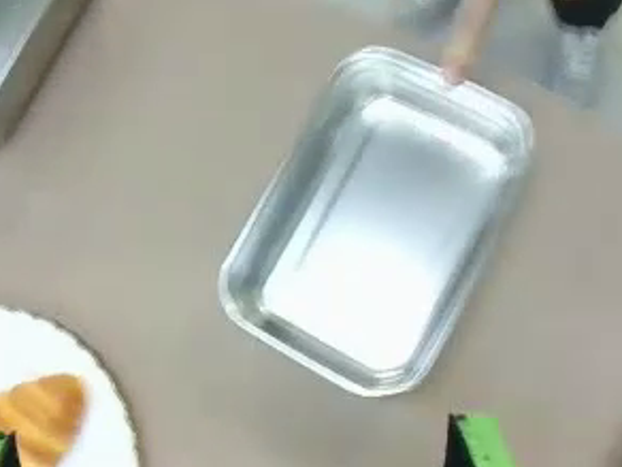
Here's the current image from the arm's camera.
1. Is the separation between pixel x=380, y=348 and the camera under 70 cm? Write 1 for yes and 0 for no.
1
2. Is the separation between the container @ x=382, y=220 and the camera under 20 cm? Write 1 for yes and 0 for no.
0
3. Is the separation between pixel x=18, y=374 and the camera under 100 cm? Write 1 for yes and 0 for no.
1
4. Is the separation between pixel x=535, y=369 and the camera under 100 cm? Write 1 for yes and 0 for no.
1
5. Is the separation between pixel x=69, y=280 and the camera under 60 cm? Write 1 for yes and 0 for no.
1
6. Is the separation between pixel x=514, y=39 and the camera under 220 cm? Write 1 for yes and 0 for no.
1
